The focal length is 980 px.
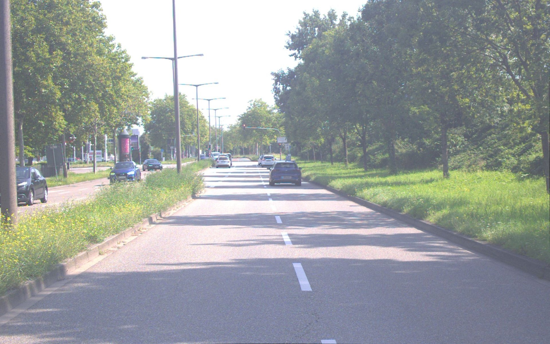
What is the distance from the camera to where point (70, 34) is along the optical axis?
61940 mm

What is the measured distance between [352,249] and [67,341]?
340 inches

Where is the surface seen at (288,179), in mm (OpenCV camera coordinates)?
(839, 575, 54680)

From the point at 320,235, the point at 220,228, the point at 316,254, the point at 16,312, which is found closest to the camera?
the point at 16,312

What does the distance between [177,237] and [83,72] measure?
48.4 m

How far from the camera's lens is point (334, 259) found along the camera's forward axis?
48.7ft

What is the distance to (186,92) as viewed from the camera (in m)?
48.1

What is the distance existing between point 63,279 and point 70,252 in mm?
404

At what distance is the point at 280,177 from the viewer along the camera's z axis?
5478 centimetres

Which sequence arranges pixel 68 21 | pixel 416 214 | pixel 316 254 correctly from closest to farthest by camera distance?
pixel 316 254 → pixel 416 214 → pixel 68 21

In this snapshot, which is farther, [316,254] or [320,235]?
[320,235]

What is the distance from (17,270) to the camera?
32.7ft

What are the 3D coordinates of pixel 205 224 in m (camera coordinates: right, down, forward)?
(-1.56, 1.27, 22.58)

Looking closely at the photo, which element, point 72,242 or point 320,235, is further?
point 320,235

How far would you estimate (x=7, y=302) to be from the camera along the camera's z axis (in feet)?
31.4

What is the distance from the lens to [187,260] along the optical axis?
48.3 ft

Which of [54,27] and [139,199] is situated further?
[54,27]

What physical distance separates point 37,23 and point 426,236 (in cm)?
4680

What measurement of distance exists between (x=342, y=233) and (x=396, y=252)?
3997 millimetres

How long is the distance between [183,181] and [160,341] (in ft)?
89.2

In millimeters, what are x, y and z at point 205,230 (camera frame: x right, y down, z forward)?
(-1421, 1295, 20531)

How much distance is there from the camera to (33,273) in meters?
11.0

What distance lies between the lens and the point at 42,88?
65.9 metres
